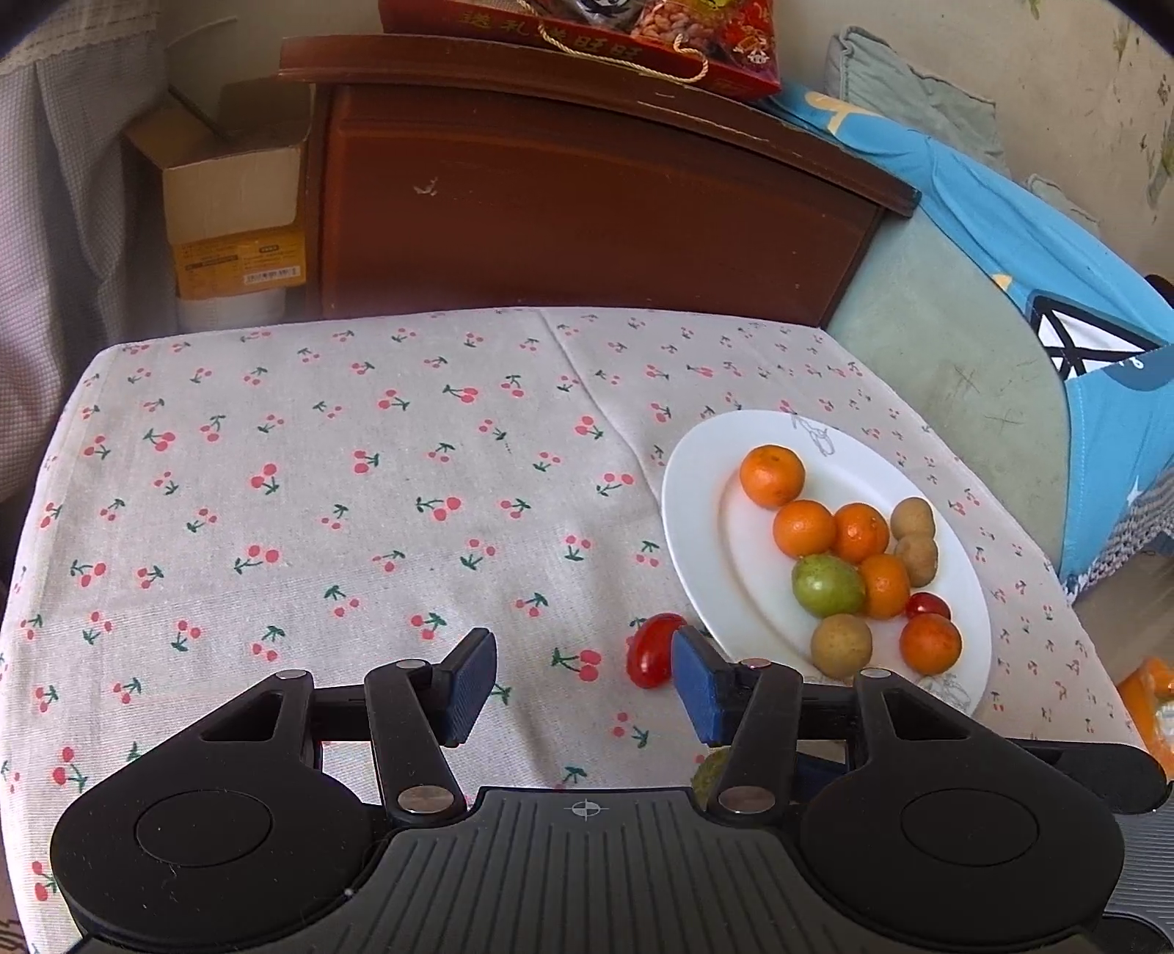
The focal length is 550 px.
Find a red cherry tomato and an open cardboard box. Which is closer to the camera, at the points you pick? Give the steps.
Red cherry tomato: at (652, 649), depth ≈ 18.7 cm
Open cardboard box: at (235, 213), depth ≈ 32.5 cm
Depths: 18.7 < 32.5
Answer: red cherry tomato
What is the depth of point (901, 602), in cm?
22.2
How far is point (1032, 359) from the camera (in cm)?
29.8
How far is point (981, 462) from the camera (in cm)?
35.4
